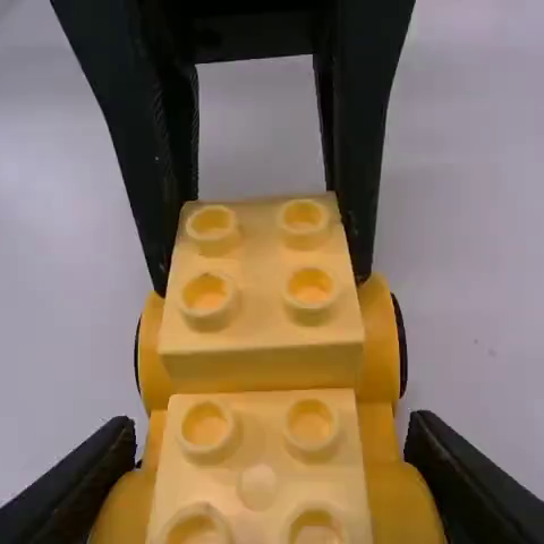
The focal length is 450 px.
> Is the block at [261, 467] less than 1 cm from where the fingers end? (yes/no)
No
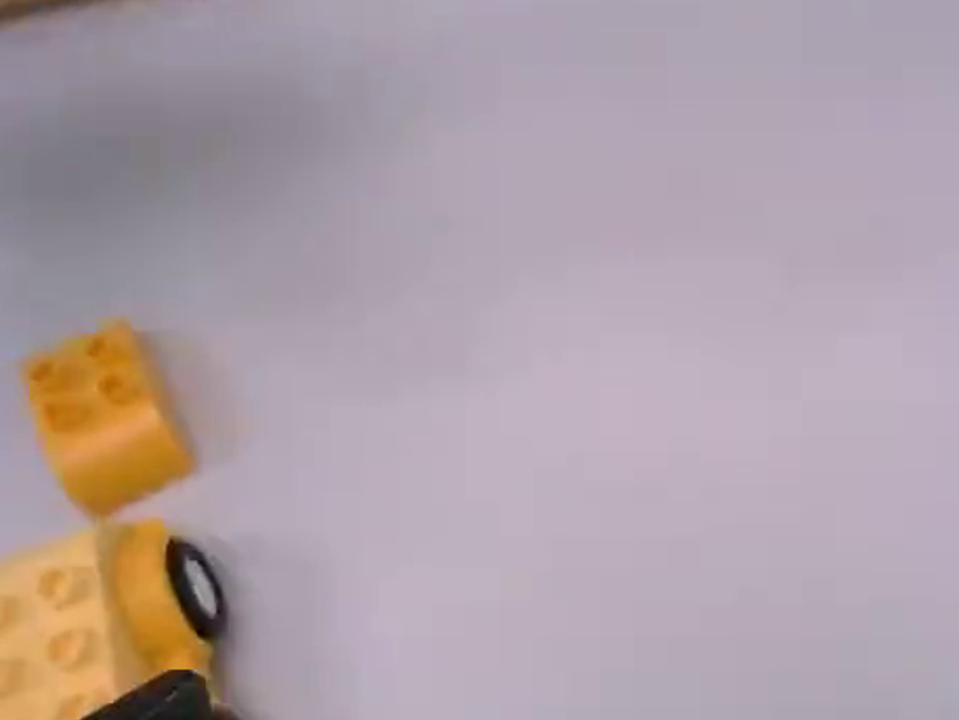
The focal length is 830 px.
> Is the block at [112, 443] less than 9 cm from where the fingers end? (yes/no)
No
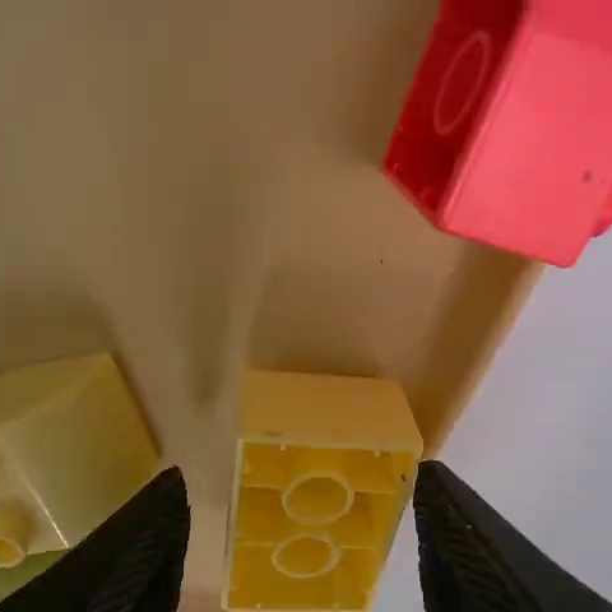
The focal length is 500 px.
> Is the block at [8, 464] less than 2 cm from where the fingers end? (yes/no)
No
